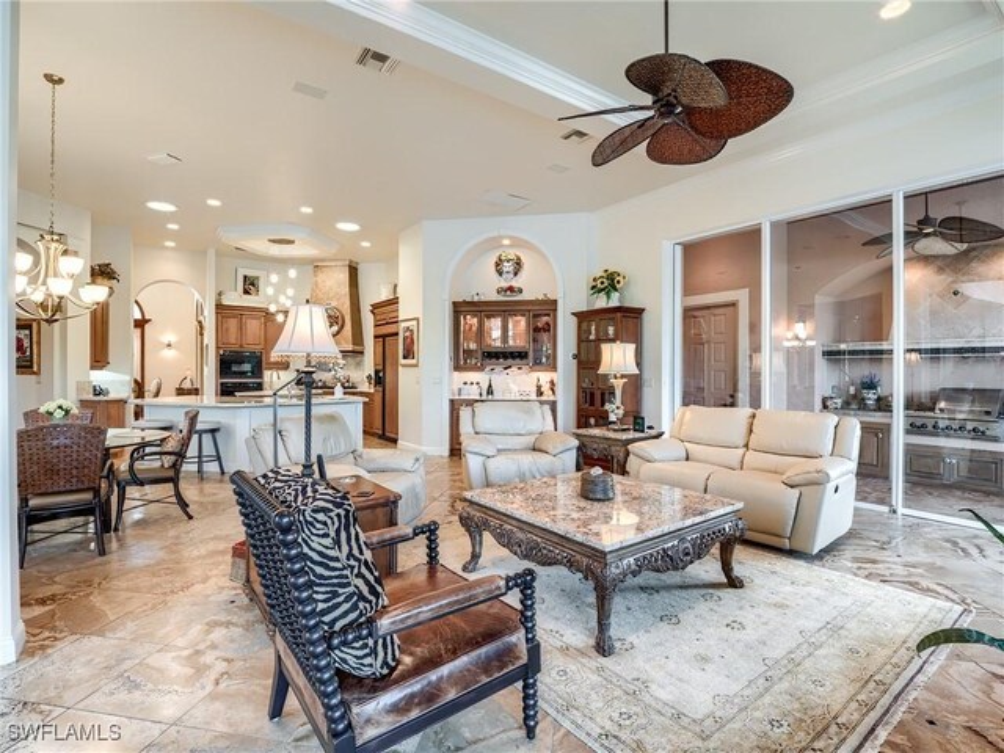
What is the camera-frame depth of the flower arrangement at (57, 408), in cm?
367.0
